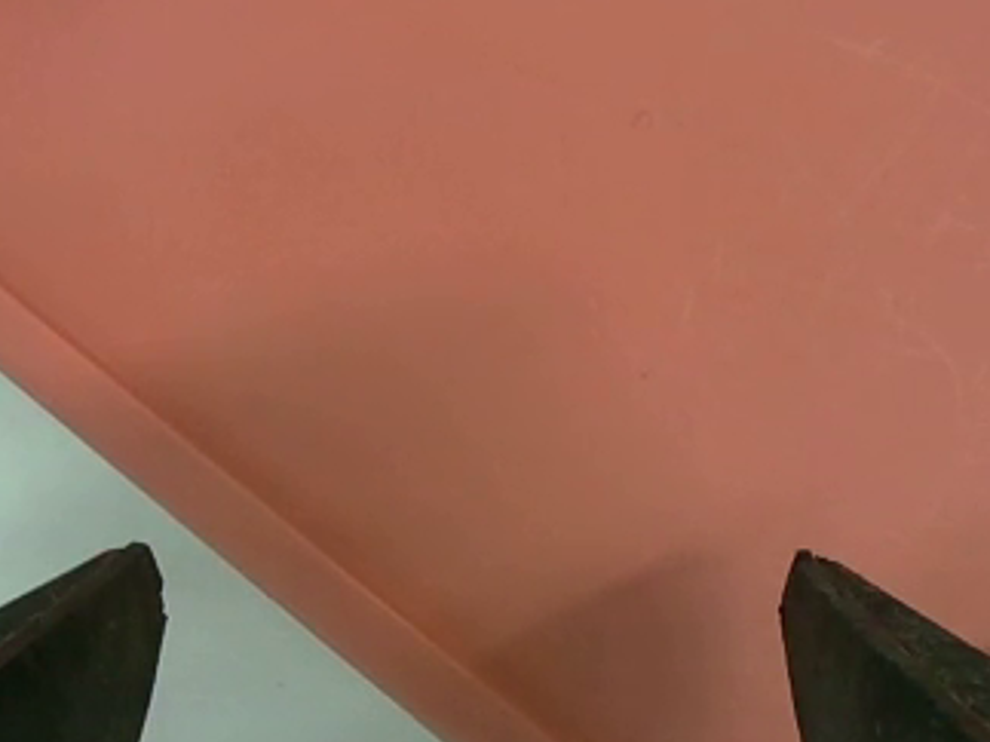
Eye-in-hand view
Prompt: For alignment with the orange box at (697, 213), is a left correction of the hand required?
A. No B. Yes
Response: A

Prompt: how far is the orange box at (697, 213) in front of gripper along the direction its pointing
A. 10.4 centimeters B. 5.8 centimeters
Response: B

